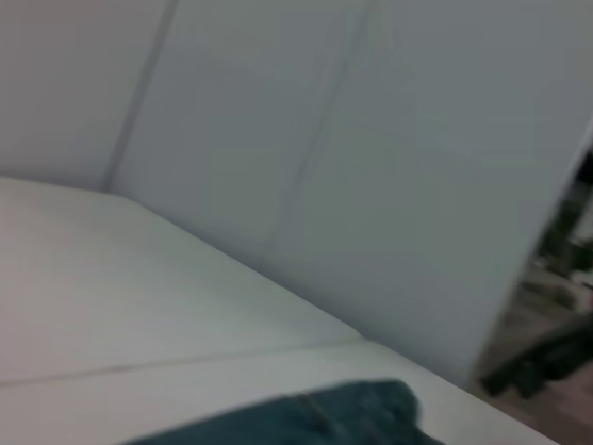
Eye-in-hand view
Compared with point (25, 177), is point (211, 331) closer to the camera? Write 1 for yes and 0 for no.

1

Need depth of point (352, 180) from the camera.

Maybe 98.0 centimeters.

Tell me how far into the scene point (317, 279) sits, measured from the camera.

Somewhere near 99.9 centimeters.

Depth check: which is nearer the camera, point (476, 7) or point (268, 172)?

I'd say point (476, 7).

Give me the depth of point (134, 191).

Somewhere near 120.1 centimeters.

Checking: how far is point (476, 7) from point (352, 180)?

Roughly 28.7 centimeters.

